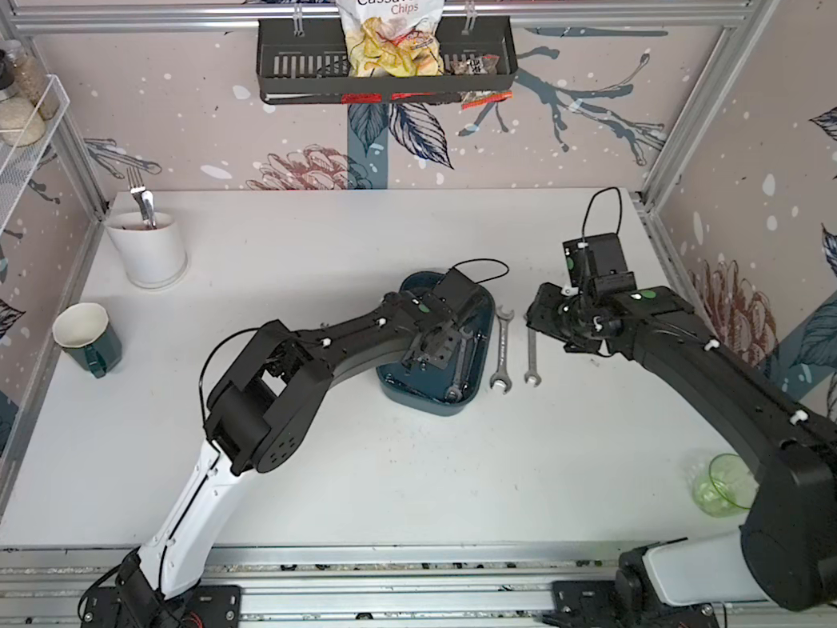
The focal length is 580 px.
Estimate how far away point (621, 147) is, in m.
1.21
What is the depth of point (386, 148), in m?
1.21
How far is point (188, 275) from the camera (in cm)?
110.9
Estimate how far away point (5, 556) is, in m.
0.83
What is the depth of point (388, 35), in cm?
87.5
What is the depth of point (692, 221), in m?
1.14
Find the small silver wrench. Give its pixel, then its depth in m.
(532, 374), 0.972 m
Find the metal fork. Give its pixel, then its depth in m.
(143, 195), 1.077 m
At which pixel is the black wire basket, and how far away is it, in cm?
(300, 60), 96.1 cm
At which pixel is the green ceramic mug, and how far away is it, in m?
(83, 330), 0.963 m
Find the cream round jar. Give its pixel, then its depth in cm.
(17, 121), 84.7 cm
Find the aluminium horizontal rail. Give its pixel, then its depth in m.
(729, 16), 0.952 m
